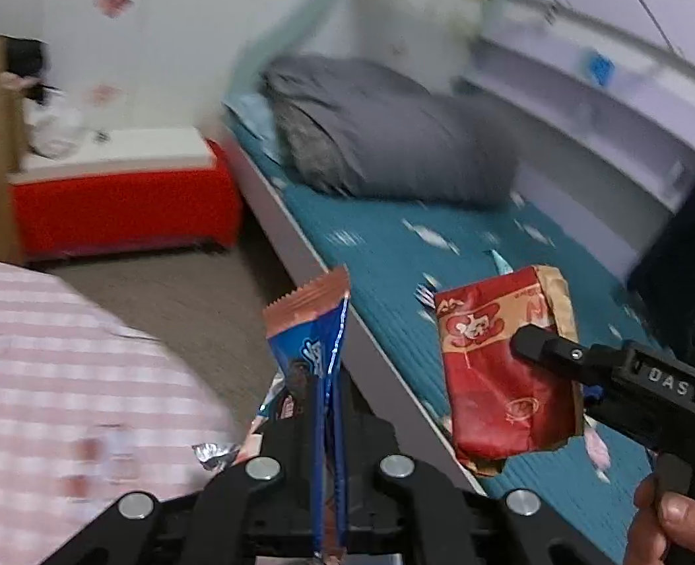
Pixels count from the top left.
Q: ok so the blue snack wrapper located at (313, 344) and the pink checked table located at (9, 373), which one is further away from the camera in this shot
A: Farther: the pink checked table
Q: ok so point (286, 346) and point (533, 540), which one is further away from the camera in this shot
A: Farther: point (286, 346)
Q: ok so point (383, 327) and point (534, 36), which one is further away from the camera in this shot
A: Farther: point (534, 36)
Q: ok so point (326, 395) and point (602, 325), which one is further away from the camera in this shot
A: Farther: point (602, 325)
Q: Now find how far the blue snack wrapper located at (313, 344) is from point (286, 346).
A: I get 12 mm.
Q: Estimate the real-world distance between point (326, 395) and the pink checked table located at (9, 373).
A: Straight line: 242 mm.
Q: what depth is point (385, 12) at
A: The camera is 1463 mm from point (385, 12).
